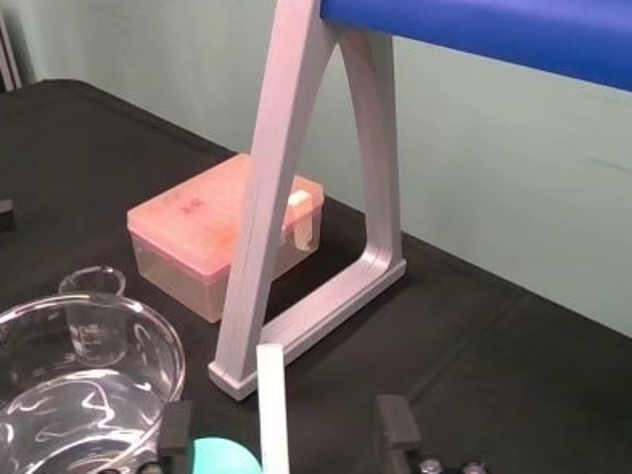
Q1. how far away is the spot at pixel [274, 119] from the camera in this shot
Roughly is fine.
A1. Its depth is about 30 cm.

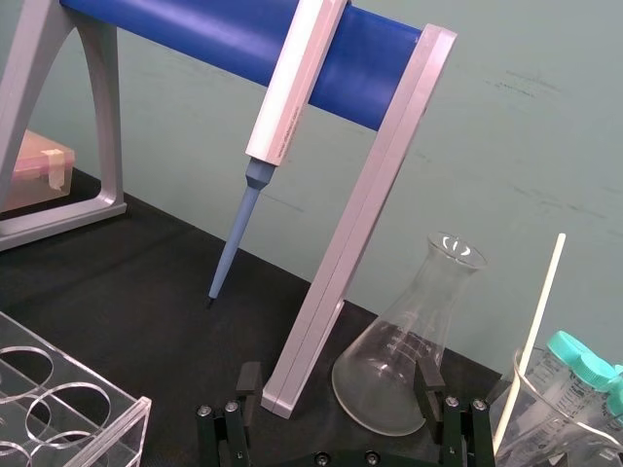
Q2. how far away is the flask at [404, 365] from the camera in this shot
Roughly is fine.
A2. Its depth is about 26 cm.

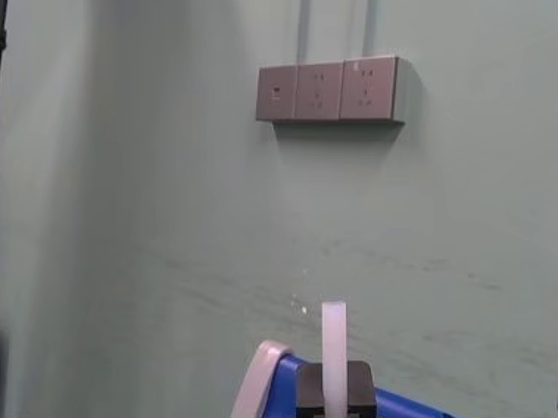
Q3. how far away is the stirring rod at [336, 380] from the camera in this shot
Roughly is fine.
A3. Its depth is about 16 cm.

